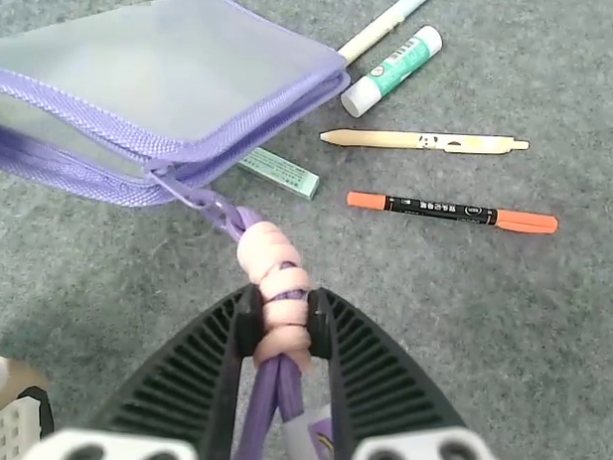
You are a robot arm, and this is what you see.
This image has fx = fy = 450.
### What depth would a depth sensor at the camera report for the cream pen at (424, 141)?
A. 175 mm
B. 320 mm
B.

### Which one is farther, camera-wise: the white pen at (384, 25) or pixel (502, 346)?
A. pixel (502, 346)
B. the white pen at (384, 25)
B.

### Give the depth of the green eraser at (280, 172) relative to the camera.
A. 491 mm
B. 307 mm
B.

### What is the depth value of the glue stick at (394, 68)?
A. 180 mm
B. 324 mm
B.

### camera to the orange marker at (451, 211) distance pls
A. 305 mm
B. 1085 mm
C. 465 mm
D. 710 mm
A.

